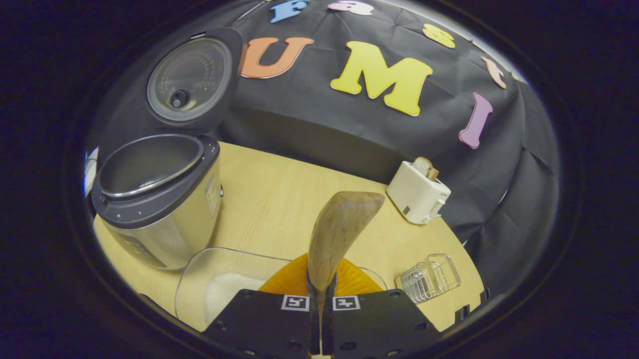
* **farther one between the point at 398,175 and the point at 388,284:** The point at 398,175.
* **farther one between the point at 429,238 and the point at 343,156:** The point at 343,156.
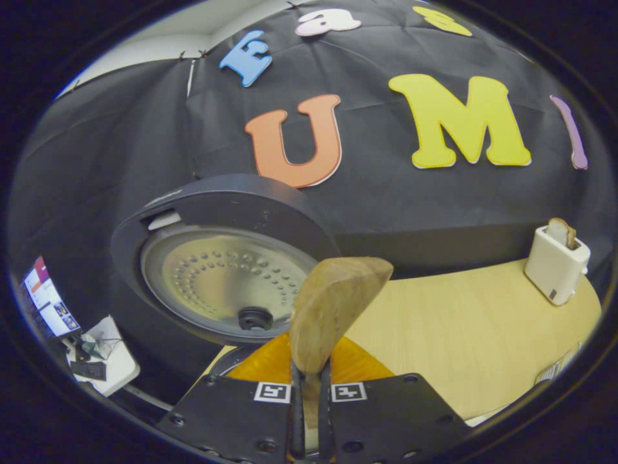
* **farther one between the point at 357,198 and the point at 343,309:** The point at 357,198.
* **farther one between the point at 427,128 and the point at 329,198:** The point at 329,198.
